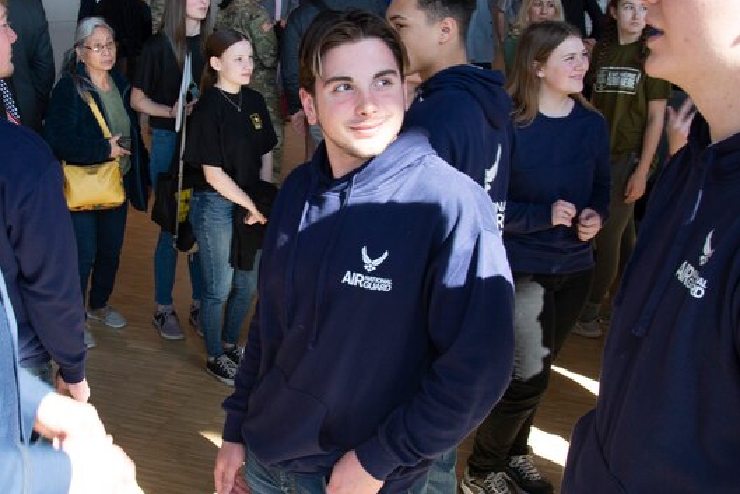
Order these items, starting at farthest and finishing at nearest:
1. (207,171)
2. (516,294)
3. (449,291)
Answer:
(207,171) → (516,294) → (449,291)

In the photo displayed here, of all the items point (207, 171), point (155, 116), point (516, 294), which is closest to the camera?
point (516, 294)

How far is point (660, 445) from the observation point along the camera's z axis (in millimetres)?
1250

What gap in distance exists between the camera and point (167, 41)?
15.4 ft

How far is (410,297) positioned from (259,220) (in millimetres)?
2155

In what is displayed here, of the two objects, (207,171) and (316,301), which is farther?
(207,171)

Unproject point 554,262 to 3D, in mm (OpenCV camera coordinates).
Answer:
(583, 47, 3045)

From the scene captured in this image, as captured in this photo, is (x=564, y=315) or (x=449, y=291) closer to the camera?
(x=449, y=291)

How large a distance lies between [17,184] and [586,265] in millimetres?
1859

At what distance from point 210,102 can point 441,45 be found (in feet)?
4.57

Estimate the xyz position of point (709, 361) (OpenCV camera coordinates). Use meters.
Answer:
(0.41, 0.14, 1.20)

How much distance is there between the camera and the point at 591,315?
498cm

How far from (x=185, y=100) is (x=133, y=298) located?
1286 mm

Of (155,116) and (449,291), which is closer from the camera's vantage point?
(449,291)

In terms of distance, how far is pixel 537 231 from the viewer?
9.88 feet

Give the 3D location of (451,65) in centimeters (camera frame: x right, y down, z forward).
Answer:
(23, -52, 263)

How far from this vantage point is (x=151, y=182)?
486 cm

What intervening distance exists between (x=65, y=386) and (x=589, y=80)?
3.75 meters

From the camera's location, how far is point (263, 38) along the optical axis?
5.56 meters

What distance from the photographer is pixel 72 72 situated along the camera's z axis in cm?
394

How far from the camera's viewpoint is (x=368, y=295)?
1.69 metres

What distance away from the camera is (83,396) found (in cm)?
249

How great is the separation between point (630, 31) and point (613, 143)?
53 centimetres
